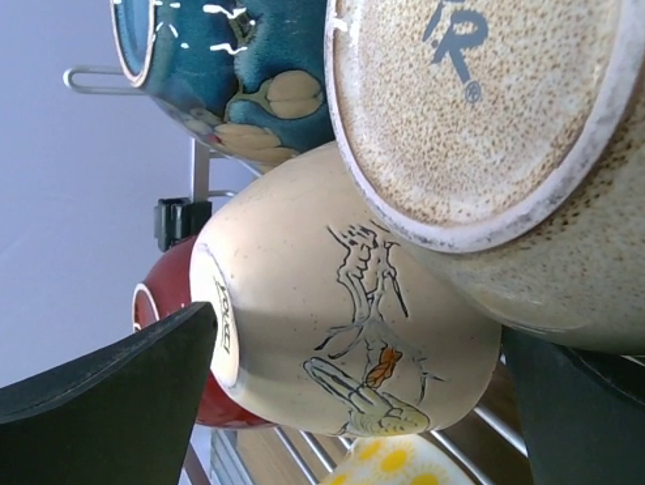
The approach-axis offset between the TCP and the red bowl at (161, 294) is 0.06 metres.
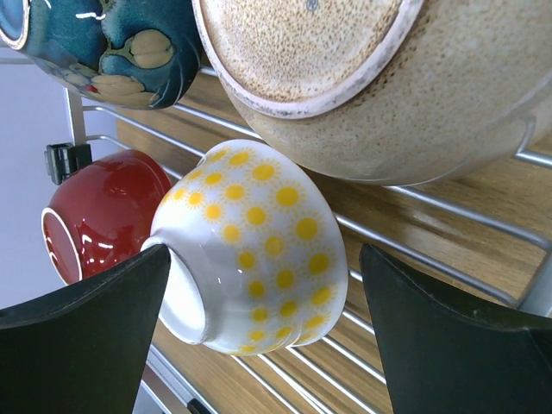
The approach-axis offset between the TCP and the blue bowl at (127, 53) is 0.07 metres.
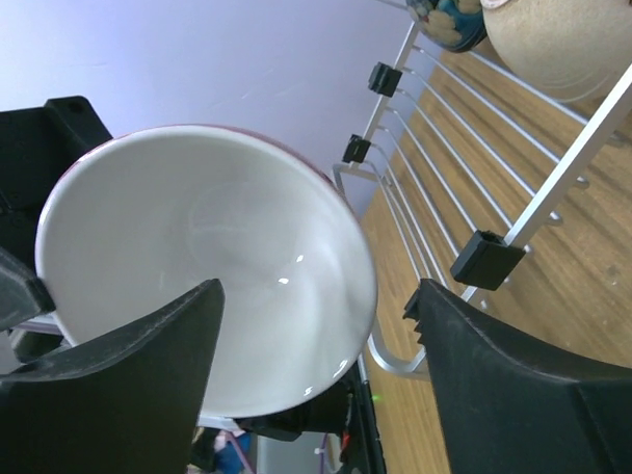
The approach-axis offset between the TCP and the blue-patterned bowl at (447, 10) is 0.25 metres.
